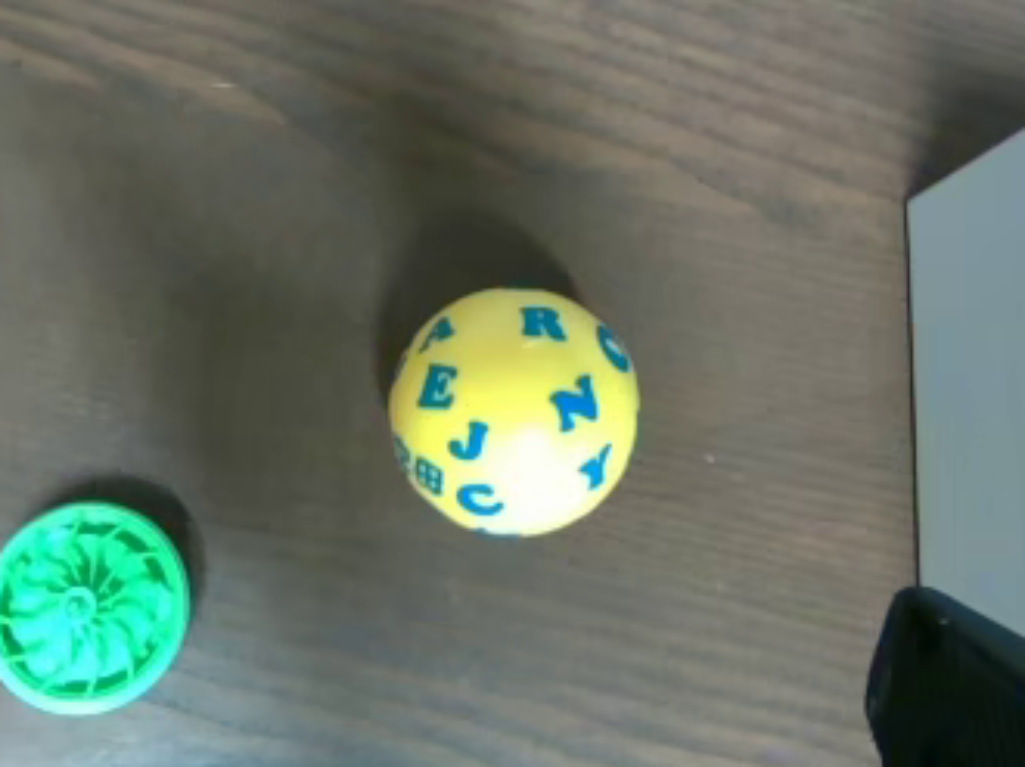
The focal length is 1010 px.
Question: As seen in the frame, should the green disc be carried up or down to reach the yellow ball?
Answer: up

Question: Horizontal centring check: should the green disc move left or right, with the camera held still?
Answer: right

Question: Is the yellow ball sitting left or right of the green disc in the photo?
Answer: right

Question: Is the yellow ball thinner than 4 centimeters in width?
Answer: no

